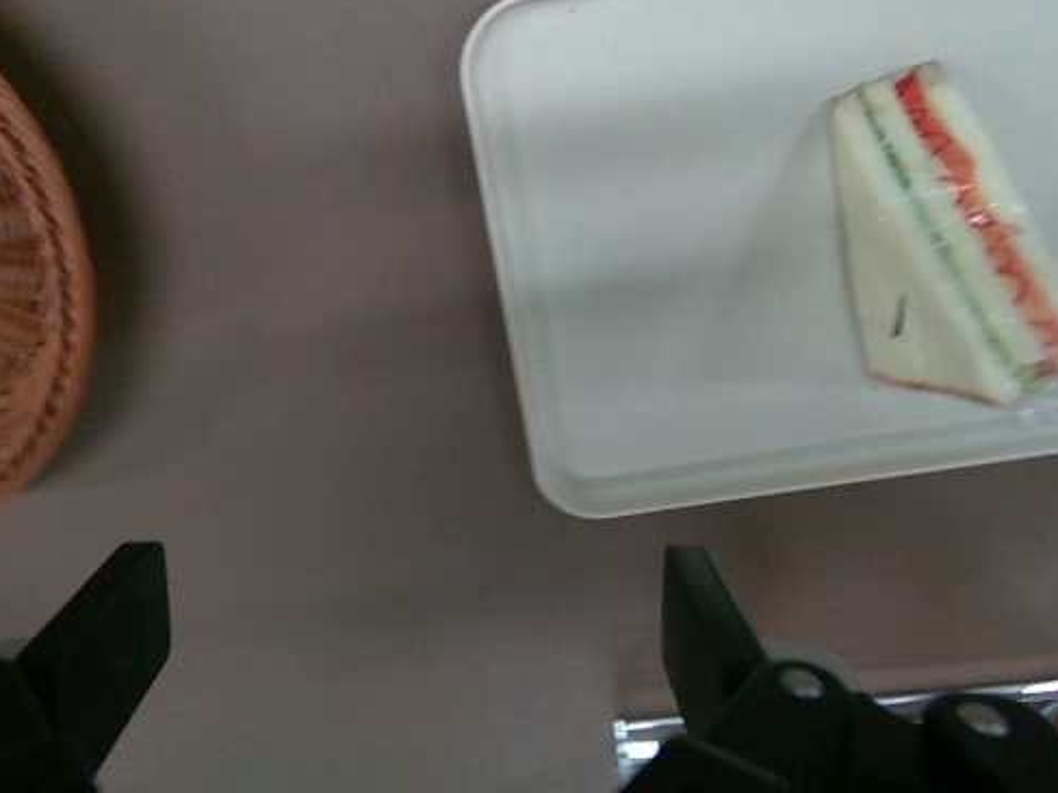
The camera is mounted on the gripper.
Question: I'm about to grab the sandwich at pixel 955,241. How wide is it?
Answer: 8.4 centimetres.

